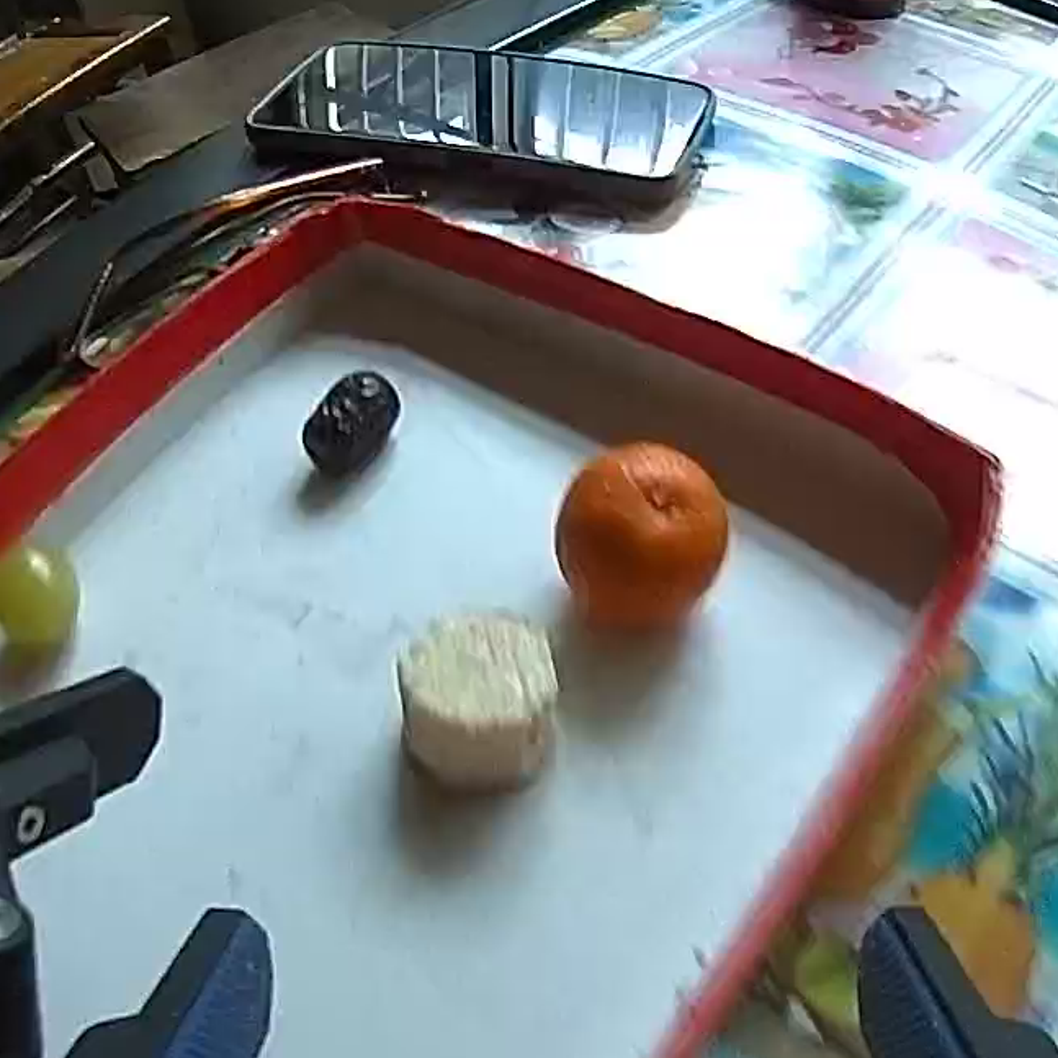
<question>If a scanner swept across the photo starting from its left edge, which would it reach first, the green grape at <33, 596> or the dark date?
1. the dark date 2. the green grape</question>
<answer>2</answer>
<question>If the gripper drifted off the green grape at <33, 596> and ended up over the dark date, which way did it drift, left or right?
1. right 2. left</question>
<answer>1</answer>
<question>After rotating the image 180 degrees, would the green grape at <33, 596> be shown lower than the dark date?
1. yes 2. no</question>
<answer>2</answer>
